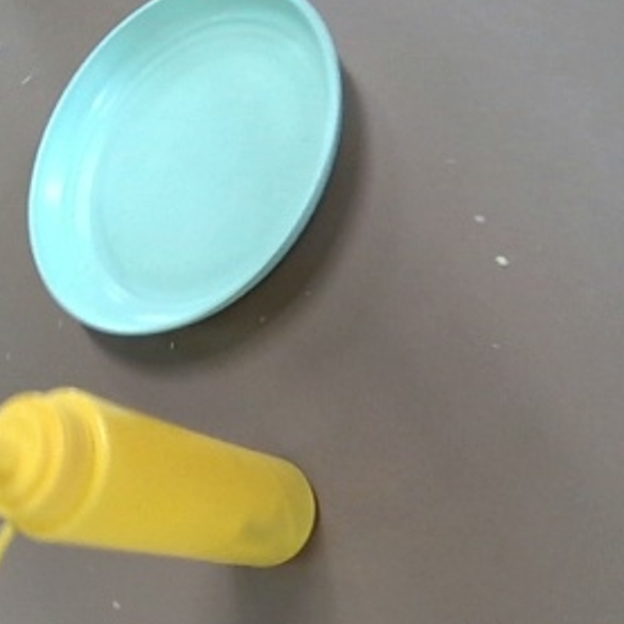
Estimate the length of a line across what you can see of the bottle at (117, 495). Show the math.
True size ≈ 4.5 cm
Opposite edges: (111, 549), (128, 410)
Apparent size = √((128 - 111)² + (549 - 410)²) = 140 px
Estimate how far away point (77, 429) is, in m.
0.262
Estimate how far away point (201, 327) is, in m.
0.435
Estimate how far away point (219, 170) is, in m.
0.451
